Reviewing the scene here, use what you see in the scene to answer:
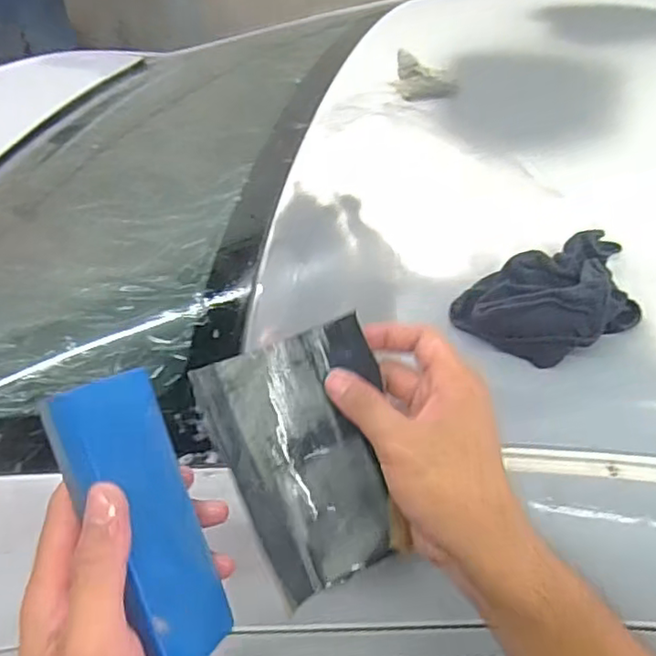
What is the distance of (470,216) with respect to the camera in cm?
56.7

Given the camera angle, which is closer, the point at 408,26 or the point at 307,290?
the point at 307,290

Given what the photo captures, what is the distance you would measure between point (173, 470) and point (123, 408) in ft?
0.144

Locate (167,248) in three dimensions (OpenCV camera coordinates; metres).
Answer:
(-0.169, -0.085, 0.656)

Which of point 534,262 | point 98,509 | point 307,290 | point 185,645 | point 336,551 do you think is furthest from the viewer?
point 307,290

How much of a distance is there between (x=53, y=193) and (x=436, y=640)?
2.414 feet

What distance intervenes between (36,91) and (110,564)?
125.3cm

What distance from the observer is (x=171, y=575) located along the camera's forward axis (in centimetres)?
29.5

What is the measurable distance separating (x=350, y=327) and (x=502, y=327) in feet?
0.483

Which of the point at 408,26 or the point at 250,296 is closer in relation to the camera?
the point at 250,296

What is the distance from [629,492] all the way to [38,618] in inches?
13.44

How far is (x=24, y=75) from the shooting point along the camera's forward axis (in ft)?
4.184

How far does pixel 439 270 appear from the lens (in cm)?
53.7

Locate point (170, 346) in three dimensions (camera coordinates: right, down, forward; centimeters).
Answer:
(-14.2, 1.7, 55.9)

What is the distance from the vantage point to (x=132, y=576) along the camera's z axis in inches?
10.92

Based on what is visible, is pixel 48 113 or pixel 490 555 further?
pixel 48 113

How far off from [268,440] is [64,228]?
1.719ft

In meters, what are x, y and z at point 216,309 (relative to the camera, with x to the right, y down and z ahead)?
(-0.102, -0.017, 0.573)

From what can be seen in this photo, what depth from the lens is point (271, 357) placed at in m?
0.360

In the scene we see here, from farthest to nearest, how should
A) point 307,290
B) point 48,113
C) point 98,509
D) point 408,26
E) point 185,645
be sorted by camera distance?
point 48,113, point 408,26, point 307,290, point 185,645, point 98,509

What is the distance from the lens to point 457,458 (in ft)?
0.984

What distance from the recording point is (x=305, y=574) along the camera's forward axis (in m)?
0.341

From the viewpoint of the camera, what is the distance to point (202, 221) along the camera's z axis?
67.1cm
